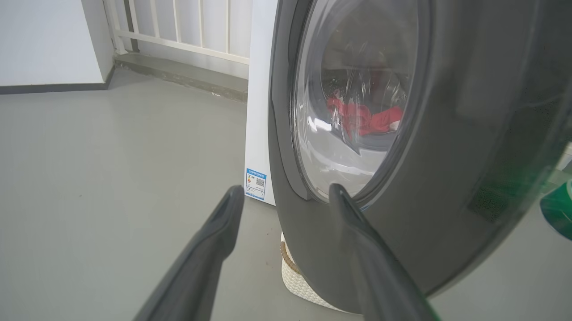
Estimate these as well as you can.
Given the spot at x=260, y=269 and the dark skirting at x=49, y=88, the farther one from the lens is the dark skirting at x=49, y=88.
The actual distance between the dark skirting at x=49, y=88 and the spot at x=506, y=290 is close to 90.2 in.
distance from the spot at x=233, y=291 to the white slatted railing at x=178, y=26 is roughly 64.9 in
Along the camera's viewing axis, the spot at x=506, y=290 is 24.2 in out.
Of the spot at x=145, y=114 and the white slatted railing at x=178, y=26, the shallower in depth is the spot at x=145, y=114.
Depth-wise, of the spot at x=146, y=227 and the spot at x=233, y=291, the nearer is the spot at x=233, y=291.
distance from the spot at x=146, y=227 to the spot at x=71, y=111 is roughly 38.3 in
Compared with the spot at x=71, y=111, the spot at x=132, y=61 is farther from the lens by 18.2 in.
